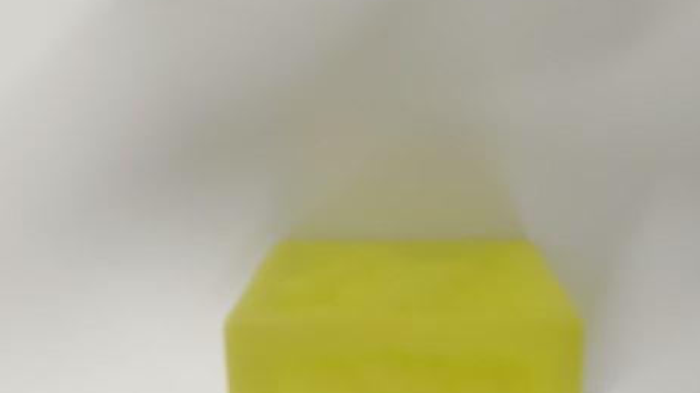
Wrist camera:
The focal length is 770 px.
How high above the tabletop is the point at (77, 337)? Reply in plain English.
Its height is 0.0 cm.
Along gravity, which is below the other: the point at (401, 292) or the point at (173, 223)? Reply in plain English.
It's the point at (173, 223).
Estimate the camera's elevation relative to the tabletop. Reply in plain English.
It's 16.3 cm up.
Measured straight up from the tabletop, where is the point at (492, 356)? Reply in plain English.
It's 4.9 cm up.
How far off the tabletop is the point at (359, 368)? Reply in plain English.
It's 4.9 cm up.
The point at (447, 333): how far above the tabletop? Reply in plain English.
It's 4.9 cm up.
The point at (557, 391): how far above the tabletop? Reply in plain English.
Its height is 5.0 cm.
